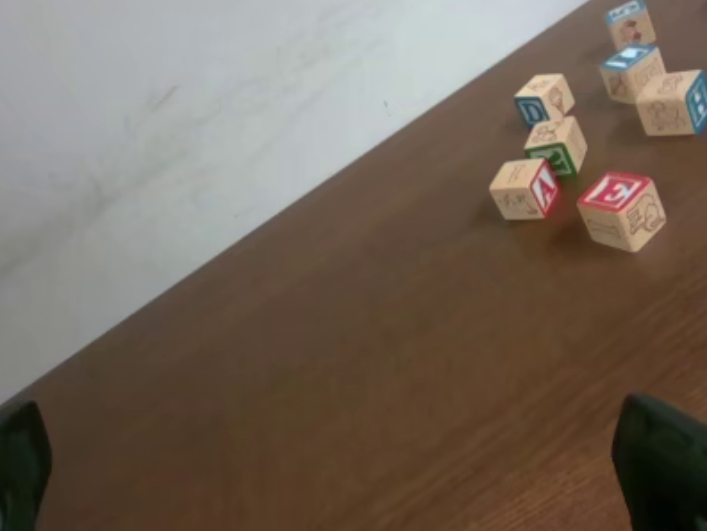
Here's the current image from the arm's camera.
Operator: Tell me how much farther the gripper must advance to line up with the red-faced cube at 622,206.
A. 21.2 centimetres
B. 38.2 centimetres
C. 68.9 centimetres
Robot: A.
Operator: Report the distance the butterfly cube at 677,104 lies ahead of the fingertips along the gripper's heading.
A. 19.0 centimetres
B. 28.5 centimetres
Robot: B.
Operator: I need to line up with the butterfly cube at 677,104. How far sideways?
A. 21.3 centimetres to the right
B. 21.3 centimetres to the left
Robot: A.
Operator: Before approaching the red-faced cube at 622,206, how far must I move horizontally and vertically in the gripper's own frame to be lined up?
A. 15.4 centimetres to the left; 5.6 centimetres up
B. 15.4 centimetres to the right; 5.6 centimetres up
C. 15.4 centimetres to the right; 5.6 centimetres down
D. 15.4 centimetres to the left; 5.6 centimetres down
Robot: C.
